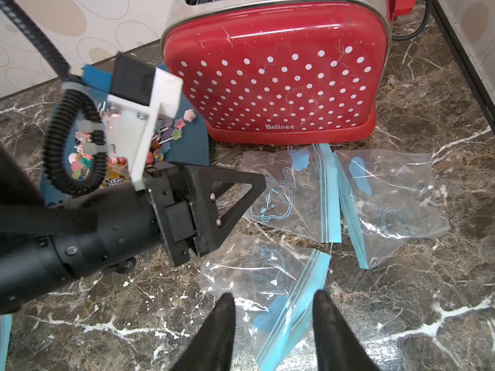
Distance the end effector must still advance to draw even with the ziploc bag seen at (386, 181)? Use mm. The ziploc bag seen at (386, 181) is 218 mm ahead.
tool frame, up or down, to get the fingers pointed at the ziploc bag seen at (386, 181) For pointing at the ziploc bag seen at (386, 181), the required vertical shift in gripper coordinates is down.
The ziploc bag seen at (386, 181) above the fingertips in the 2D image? Yes.
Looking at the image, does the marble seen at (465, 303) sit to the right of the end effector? Yes.
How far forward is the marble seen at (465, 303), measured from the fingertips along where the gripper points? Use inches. The marble seen at (465, 303): 4.2 in.
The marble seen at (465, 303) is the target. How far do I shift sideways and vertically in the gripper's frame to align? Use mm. The alignment correction needed for the marble seen at (465, 303) in the gripper's own frame is 236 mm to the right and 149 mm down.
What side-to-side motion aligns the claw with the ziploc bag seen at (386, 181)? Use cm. Approximately 16.7 cm to the right.
